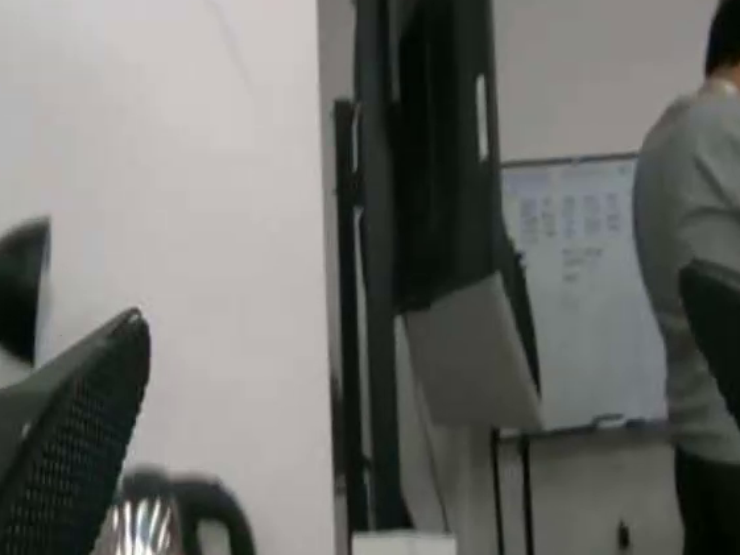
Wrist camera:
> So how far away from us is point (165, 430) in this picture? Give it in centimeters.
82.0
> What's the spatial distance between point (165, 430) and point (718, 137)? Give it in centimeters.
113.3
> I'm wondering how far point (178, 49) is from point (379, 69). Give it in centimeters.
31.7
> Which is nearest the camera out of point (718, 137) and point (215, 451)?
point (215, 451)
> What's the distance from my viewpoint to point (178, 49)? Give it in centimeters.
86.0
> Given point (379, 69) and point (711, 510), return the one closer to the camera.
point (379, 69)
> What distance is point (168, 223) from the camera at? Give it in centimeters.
83.9
